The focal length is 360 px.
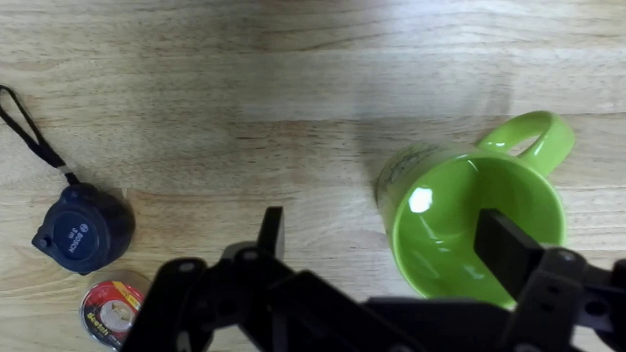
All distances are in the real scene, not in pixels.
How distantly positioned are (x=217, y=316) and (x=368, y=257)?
0.190 metres

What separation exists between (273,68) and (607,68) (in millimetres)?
233

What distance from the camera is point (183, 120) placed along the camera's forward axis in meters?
0.280

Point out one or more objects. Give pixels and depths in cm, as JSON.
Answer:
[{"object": "green mug", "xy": [457, 205], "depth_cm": 26.5}]

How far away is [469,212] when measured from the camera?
0.263m

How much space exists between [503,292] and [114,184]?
29.0 cm

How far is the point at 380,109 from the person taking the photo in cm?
26.5

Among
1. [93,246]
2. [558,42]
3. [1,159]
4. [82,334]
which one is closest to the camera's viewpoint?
[558,42]

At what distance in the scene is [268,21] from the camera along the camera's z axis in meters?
0.261

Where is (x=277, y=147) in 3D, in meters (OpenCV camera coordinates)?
(-0.029, -0.024, 0.277)

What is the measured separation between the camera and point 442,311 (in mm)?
93

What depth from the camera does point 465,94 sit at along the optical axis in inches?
10.15

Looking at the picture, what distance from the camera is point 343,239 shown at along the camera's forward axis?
286mm

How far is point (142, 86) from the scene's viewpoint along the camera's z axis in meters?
0.278

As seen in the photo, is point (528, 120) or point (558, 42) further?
point (558, 42)

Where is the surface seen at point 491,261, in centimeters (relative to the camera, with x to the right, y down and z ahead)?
(7.2, 3.4, 14.6)

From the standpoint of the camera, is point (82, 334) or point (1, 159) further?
point (82, 334)

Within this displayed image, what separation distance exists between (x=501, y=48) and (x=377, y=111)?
0.310 feet
